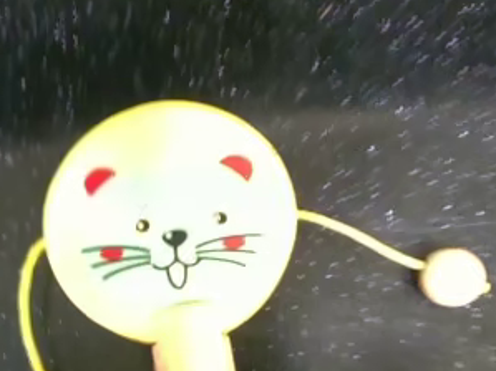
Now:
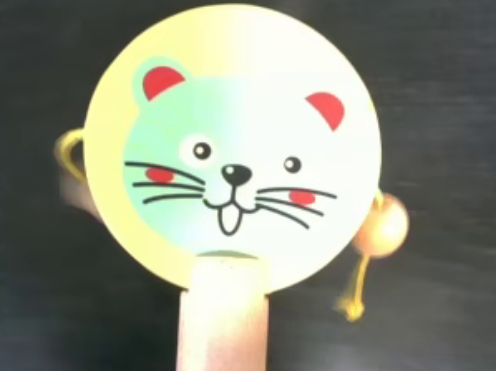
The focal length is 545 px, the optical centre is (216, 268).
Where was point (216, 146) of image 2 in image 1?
moved
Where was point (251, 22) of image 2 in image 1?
moved
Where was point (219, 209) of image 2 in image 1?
moved
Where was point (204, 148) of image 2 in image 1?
moved
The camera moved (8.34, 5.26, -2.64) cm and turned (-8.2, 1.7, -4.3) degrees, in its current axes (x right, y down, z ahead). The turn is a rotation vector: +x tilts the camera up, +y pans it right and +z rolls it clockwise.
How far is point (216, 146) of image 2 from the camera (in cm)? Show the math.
Match in image 1: it moved, so can't triangulate
Estimated depth ≈ 8.5 cm
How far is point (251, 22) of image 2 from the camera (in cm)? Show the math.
Match in image 1: it moved, so can't triangulate
Estimated depth ≈ 8.4 cm
